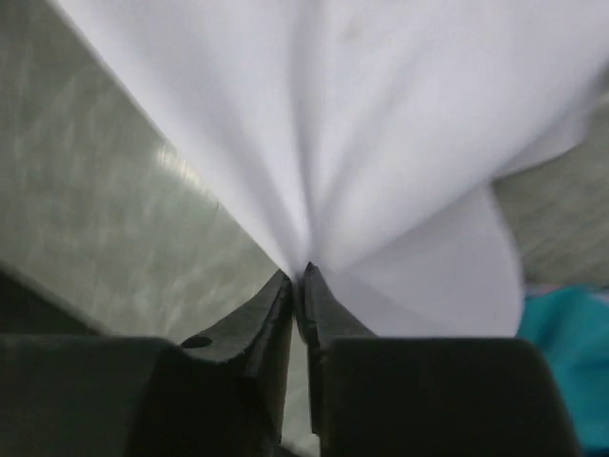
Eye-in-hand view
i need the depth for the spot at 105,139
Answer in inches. Approximately 13.5 in.
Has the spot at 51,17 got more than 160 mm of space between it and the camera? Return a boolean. true
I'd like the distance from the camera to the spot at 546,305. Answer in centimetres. Estimated at 22.4 cm.
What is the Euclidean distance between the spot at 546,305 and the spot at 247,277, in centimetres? Just about 24.1 cm.
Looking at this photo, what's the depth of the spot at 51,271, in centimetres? Somewhere near 38.0 cm.
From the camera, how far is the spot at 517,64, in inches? Close to 9.6 in.
